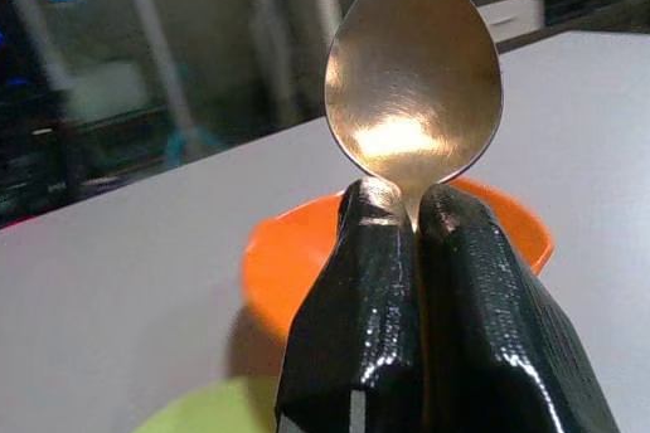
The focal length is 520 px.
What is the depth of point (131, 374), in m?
0.33
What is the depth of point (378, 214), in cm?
8.2
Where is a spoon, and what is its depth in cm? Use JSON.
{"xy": [412, 77], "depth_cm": 12.2}
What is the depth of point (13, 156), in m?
0.85
